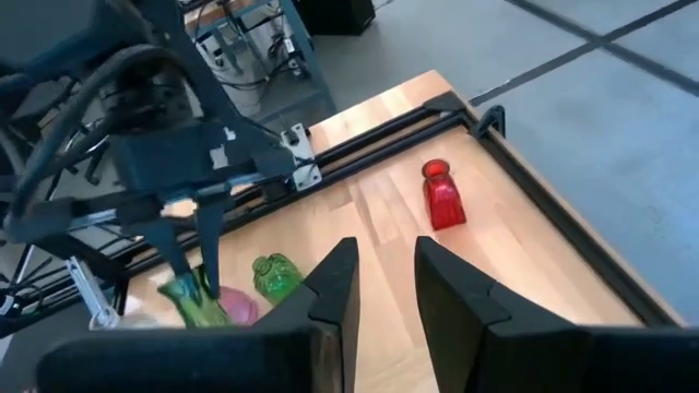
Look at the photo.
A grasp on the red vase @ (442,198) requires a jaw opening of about 1.8 in.
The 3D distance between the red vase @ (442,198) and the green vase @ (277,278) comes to 10.4 in.
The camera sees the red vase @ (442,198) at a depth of 19.6 in.
